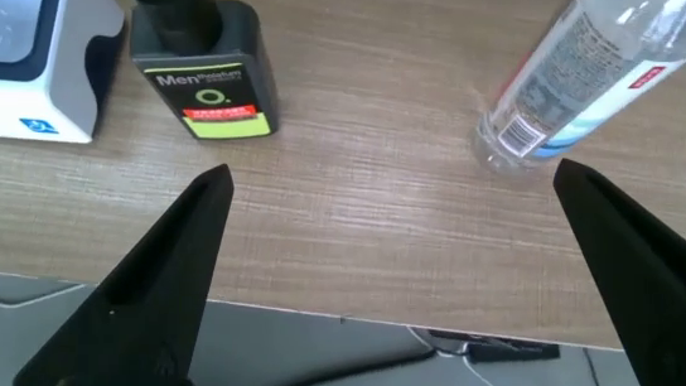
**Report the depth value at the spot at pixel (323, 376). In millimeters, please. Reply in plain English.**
The camera sees the spot at pixel (323, 376) at a depth of 880 mm.

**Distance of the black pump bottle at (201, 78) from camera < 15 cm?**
Nope

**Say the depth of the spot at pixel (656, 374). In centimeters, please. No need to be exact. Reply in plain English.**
The estimated depth of the spot at pixel (656, 374) from the camera is 8 cm.

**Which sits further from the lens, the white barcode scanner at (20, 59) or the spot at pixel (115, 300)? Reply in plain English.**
Of the spot at pixel (115, 300) and the white barcode scanner at (20, 59), the camera is farther from the white barcode scanner at (20, 59).

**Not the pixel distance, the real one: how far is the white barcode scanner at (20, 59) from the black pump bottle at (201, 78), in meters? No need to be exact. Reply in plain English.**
The straight-line distance between the white barcode scanner at (20, 59) and the black pump bottle at (201, 78) is 0.12 m.

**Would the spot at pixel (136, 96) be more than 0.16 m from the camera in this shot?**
Yep

